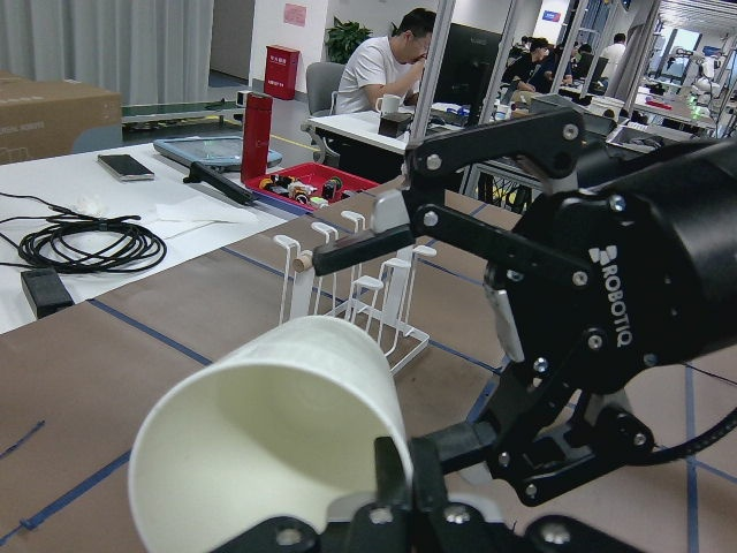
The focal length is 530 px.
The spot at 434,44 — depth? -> 126.9 centimeters
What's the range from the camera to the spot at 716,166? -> 18.1 centimeters
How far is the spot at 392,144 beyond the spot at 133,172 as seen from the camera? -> 76.8 centimeters
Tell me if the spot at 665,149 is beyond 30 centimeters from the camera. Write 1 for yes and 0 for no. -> 0
